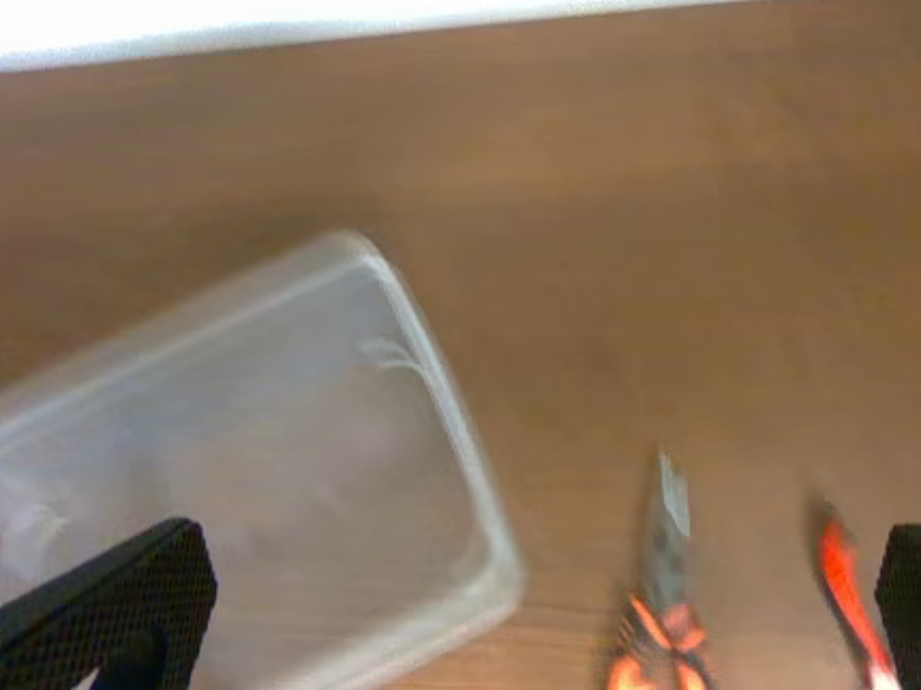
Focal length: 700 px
Query: Which horizontal and vertical shift centers the end effector on the red-handled pliers at (x=662, y=628)? (in centimetres) Use signs: + is right and down.
Result: [+6.0, +23.2]
